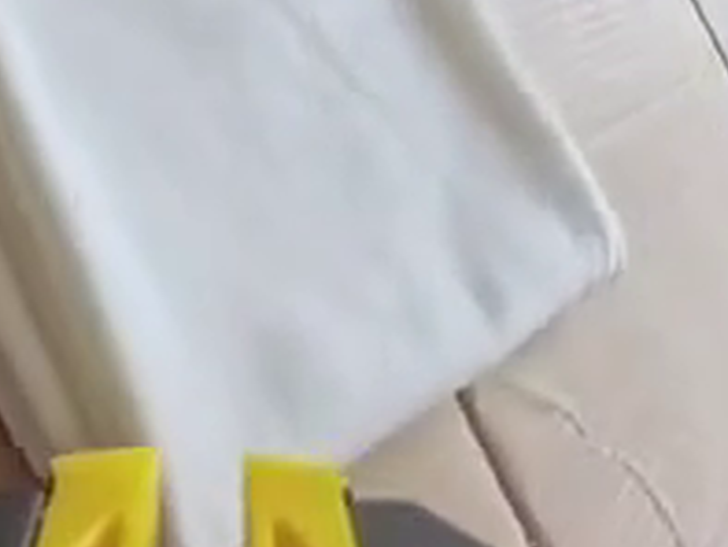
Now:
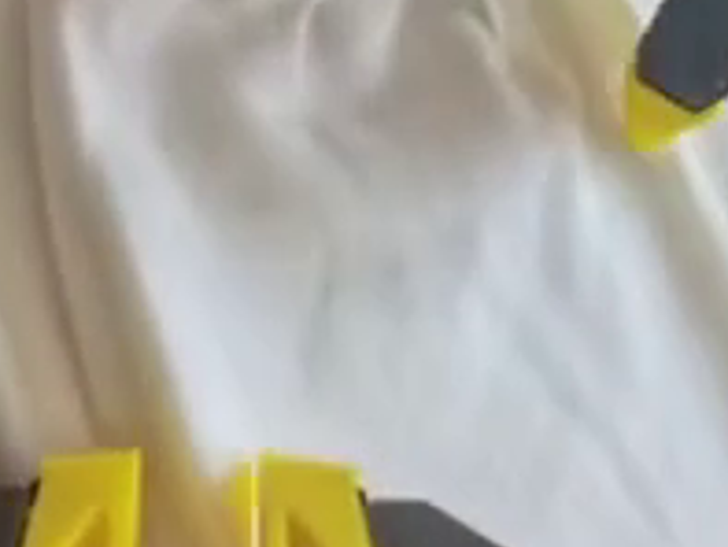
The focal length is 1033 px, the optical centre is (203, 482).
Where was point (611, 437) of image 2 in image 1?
[296, 8]
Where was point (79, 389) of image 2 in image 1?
out of view
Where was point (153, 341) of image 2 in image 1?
out of view
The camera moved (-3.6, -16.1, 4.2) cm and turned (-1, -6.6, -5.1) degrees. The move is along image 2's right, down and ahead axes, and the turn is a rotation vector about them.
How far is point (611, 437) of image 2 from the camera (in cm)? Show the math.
Same point in image 1: (296, 8)
Lens distortion: too large to triangulate
Depth by eye ≈ 30.7 cm
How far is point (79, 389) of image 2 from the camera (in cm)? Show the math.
Same point in image 1: out of view, so can't triangulate
Depth by eye ≈ 21.5 cm
